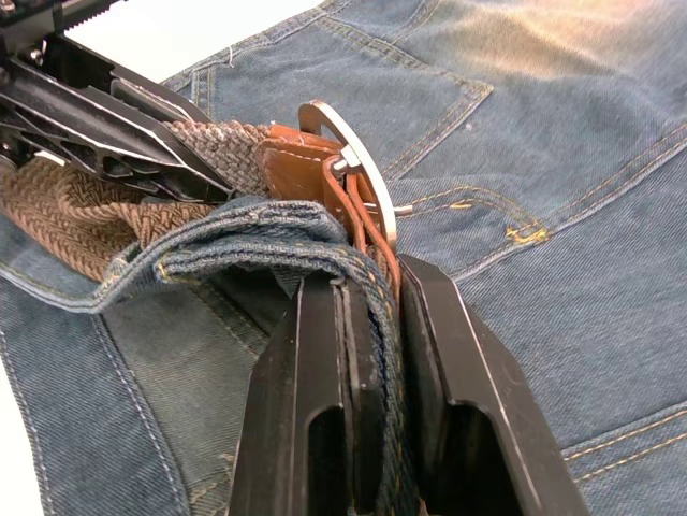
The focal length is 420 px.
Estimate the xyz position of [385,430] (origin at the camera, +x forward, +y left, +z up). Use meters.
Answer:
(0.064, -0.007, -0.027)

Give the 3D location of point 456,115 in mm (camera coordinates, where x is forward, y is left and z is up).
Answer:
(229, -62, 75)

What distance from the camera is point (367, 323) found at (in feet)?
0.219

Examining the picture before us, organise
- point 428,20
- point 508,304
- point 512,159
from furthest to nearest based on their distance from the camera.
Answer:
1. point 428,20
2. point 512,159
3. point 508,304

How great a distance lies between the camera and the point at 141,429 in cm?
12.7

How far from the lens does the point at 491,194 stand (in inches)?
7.76

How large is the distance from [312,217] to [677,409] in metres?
0.135

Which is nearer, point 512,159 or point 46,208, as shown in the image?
point 46,208

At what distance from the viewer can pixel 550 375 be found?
0.144 m

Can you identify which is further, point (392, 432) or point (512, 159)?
point (512, 159)

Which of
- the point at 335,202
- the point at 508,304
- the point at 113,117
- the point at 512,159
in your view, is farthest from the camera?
the point at 512,159

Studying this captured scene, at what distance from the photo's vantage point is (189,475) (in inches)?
4.62

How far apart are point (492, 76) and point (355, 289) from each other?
8.79 inches

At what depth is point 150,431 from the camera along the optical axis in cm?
12.6

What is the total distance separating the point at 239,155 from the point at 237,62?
0.194 metres

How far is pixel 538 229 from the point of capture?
181 millimetres

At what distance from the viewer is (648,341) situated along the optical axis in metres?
0.146

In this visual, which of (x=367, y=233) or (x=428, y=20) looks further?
(x=428, y=20)

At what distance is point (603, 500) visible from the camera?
0.121 metres

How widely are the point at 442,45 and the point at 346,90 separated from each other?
0.072 m

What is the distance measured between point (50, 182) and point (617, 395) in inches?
8.06

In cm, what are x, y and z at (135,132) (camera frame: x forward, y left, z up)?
(11.6, 5.8, 3.4)

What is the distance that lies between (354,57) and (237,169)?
0.625 feet
